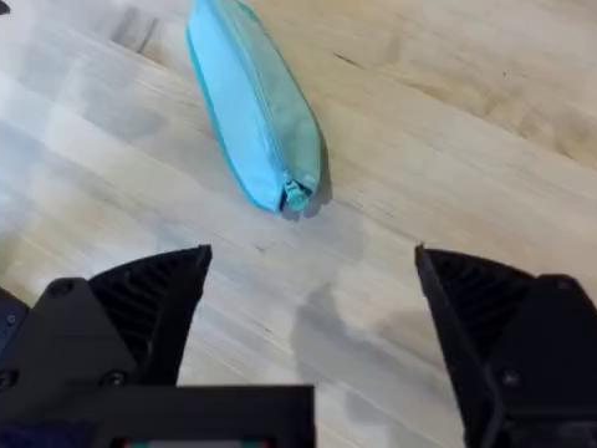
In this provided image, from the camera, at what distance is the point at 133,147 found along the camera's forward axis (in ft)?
1.587

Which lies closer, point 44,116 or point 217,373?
point 217,373

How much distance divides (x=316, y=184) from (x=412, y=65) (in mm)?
164

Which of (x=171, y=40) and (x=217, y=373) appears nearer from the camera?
(x=217, y=373)

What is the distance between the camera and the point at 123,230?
1.546 ft

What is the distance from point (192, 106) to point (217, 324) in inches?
8.91

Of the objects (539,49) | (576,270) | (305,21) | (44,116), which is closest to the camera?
(576,270)

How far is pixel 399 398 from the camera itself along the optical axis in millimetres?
403

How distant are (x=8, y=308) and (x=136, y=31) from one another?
0.322 metres

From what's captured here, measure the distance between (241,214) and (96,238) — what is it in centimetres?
15.5

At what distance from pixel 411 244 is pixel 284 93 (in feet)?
0.587

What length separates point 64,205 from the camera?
0.487 meters

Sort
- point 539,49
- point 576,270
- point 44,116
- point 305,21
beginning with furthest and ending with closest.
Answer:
point 44,116, point 305,21, point 539,49, point 576,270

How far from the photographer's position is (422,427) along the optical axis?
397 mm

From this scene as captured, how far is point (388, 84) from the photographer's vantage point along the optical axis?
1.477 ft

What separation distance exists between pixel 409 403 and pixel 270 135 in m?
0.263

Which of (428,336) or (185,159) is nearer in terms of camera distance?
(428,336)

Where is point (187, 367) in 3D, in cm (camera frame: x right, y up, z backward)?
(-10.6, -13.7, -43.9)

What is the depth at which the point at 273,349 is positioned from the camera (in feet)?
1.404

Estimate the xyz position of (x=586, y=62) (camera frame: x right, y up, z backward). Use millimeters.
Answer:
(272, 153, -422)

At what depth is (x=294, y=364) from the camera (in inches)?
16.64

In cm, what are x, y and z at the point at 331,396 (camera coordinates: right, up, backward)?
(3.0, -15.5, -41.3)

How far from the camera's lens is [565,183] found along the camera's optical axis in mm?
408
